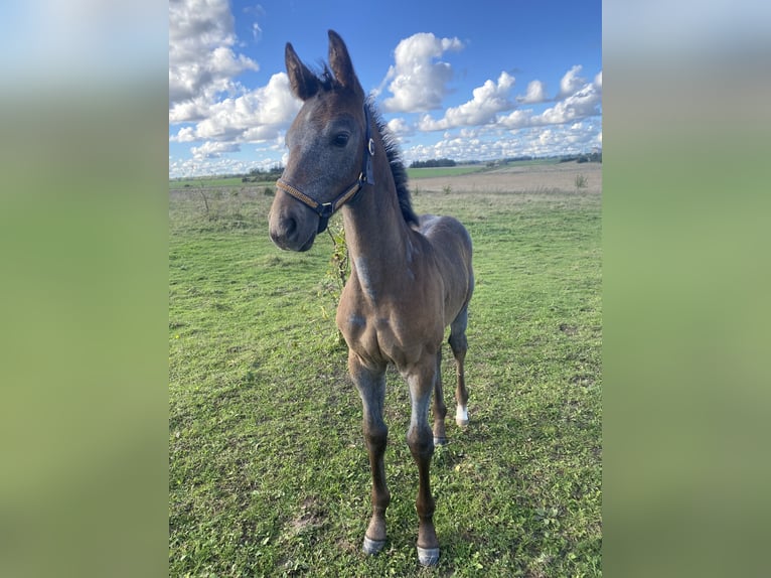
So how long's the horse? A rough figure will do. Around 1.4 metres
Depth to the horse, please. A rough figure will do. Around 1.3 metres
